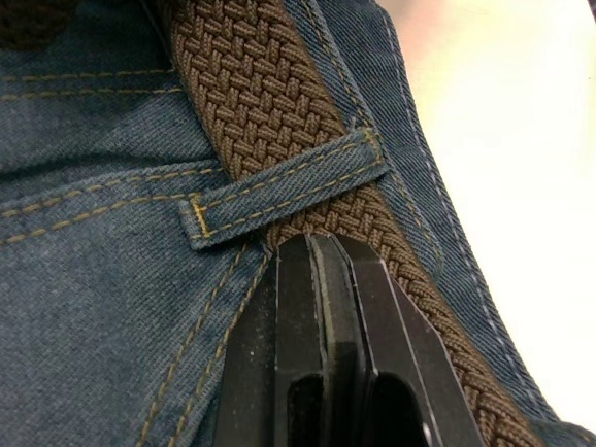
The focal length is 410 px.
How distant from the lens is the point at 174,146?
0.10 metres

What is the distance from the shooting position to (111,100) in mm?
98

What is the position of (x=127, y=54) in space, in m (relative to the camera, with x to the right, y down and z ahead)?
(-0.043, -0.042, 0.101)

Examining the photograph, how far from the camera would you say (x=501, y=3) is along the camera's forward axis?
0.19 metres

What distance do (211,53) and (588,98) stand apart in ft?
0.57

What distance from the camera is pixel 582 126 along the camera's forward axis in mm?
173

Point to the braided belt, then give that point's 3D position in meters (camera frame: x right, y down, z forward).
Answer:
[271,98], at (-0.006, -0.029, 0.094)

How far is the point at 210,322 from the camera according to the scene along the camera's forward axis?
0.09 m

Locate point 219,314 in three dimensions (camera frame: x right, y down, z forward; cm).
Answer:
(-1.7, 1.9, 8.6)

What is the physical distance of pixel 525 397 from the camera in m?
0.10

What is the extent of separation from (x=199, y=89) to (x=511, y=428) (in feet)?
0.31

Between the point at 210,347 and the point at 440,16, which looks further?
the point at 440,16

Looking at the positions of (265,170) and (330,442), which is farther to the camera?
(265,170)

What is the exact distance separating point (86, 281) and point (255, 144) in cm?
4.6

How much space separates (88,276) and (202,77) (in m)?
0.05

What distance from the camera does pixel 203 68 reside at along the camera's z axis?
0.307ft

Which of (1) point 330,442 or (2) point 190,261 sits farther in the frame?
(2) point 190,261

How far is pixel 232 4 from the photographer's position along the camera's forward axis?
0.307ft
